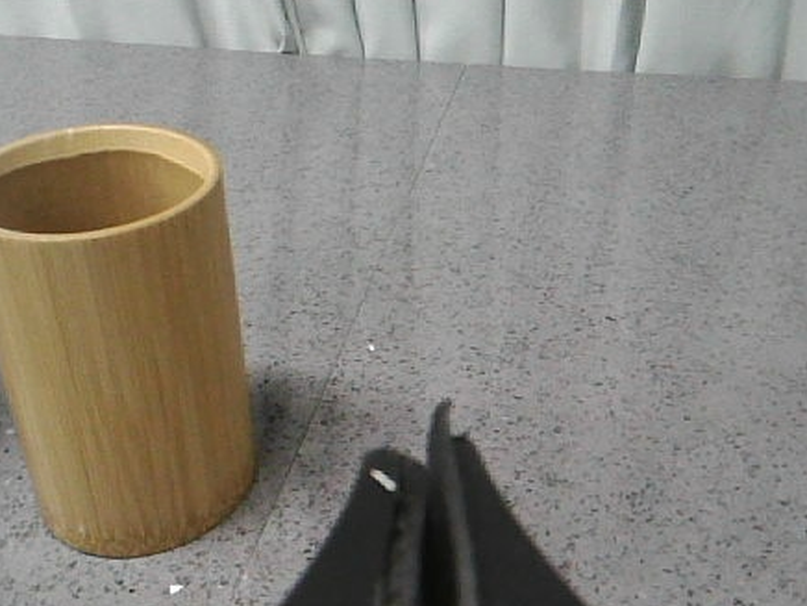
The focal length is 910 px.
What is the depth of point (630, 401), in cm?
39.3
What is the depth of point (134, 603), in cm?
30.6
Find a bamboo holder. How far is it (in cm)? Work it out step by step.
Position in the image: (37, 214)
Edges: (69, 131), (190, 538)
Size in pixels = √((190 - 69)² + (538 - 131)²) = 425 px
True size ≈ 14.9 cm
Depth = focal length × true size / size in pixels = 910 × 14.9 / 425 = 31.9 cm
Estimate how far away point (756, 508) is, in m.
0.340
